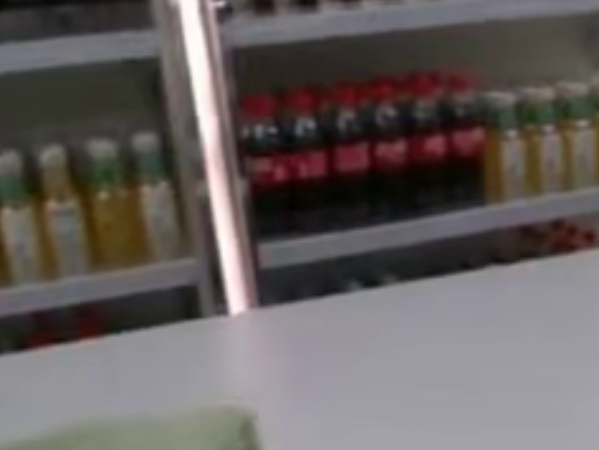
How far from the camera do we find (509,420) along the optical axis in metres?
0.370

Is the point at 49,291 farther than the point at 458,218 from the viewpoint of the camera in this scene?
No

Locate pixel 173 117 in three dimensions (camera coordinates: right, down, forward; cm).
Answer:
(-19.6, -16.5, 134.5)

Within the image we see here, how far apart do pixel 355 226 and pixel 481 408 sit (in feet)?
3.407

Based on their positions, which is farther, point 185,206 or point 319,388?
point 185,206

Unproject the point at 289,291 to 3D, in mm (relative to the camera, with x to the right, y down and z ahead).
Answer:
(-18, 131, 1606)

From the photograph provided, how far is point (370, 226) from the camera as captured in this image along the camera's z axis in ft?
4.646

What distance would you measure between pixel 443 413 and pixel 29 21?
1119 mm

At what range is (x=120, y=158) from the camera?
53.00 inches

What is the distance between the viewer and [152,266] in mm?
1324

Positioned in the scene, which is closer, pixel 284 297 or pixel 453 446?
pixel 453 446

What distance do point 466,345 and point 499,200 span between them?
1.032 metres

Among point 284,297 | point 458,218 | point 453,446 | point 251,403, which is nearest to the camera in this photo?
point 453,446

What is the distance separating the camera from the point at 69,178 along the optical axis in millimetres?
1332

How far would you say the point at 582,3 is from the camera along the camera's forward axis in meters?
1.508

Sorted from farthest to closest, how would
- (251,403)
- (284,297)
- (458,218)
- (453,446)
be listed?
(284,297) → (458,218) → (251,403) → (453,446)

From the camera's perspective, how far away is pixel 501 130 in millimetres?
1466

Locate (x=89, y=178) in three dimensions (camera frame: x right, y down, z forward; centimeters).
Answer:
(-32.6, -7.0, 133.6)

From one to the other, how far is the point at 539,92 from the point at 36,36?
847 millimetres

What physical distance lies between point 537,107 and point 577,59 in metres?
0.468

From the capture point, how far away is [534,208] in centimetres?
146.5

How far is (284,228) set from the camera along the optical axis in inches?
55.42

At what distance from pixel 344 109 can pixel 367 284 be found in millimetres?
358
